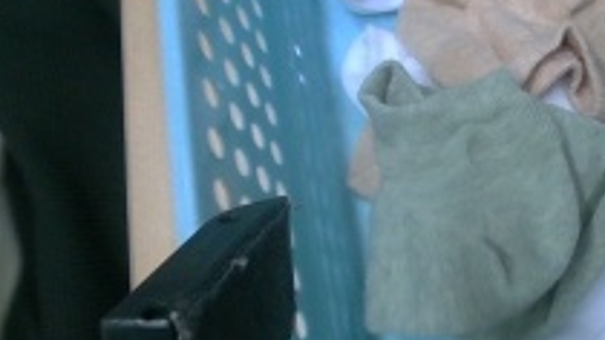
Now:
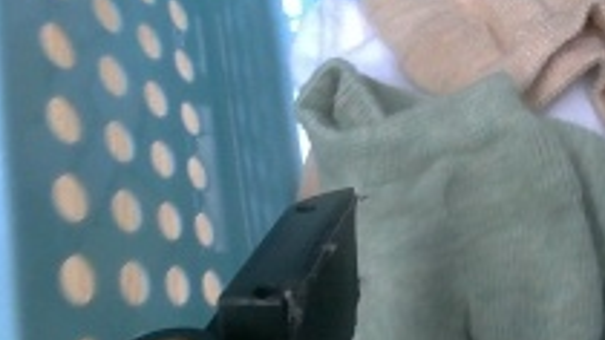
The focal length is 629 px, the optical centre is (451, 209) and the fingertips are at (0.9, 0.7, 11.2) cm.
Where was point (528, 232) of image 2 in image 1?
[526, 173]
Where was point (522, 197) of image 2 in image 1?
[521, 151]
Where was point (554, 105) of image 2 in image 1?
[542, 97]
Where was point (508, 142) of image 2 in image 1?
[511, 113]
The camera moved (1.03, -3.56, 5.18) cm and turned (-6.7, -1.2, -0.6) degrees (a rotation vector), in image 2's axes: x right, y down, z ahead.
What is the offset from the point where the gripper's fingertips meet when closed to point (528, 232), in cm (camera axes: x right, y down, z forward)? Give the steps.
In image 1: (526, 173)
Lens distortion: small
Without the rotation = (526, 173) rotated by (6.7, 1.2, 0.6) degrees = (541, 99)
Shift in y = 99 - 232 = -133 px
Pixels from centre = 99 - 209 = -110 px
Depth = (focal length · move down - pixels from centre · move ahead) / shift = (629 · (-3.56) - (-110) · 5.18) / (-133) = (-2239.24 - (-569.8)) / (-133) = -1669.44 / (-133) = 12.6 cm
Right of the camera = (x - centre x) · depth / focal length = (528 - 451) · 12.6 / 629 = 1.5 cm
Down from the camera = (y - centre y) · depth / focal length = (232 - 209) · 12.6 / 629 = 0.5 cm
From the fingertips = (right, down, depth) - fingertips = (1.5, 0.5, 12.6) - (0.9, 0.7, 11.2) = (0.6, -0.2, 1.4) cm
Is that point where the fingertips would close? maybe
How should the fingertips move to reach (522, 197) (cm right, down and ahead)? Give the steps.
In image 1: (521, 151)
Lens distortion: small
Without the rotation = (521, 151) rotated by (6.7, 1.2, 0.6) degrees = (537, 76)
Shift in y = 76 - 197 = -121 px
Pixels from centre = 76 - 209 = -133 px
Depth = (focal length · move down - pixels from centre · move ahead) / shift = (629 · (-3.56) - (-133) · 5.18) / (-121) = (-2239.24 - (-688.94)) / (-121) = -1550.3 / (-121) = 12.8 cm
Right of the camera = (x - centre x) · depth / focal length = (522 - 451) · 12.8 / 629 = 1.4 cm
Down from the camera = (y - centre y) · depth / focal length = (197 - 209) · 12.8 / 629 = -0.2 cm
From the fingertips = (right, down, depth) - fingertips = (1.4, -0.2, 12.8) - (0.9, 0.7, 11.2) = (0.5, -0.9, 1.6) cm
Is that point where the fingertips would close? no
